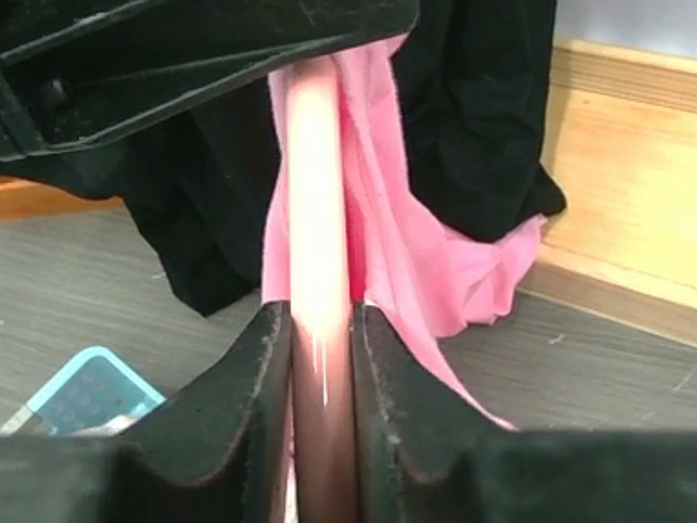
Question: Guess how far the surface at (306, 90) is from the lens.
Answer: 157 mm

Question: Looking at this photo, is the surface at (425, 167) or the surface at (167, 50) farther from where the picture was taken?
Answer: the surface at (425, 167)

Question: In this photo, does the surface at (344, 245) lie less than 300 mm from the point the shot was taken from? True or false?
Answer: true

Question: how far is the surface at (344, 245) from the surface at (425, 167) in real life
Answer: 371 mm

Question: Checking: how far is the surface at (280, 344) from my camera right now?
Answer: 119 mm

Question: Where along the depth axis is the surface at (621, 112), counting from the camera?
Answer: 648 mm

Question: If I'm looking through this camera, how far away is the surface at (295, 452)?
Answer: 122 mm

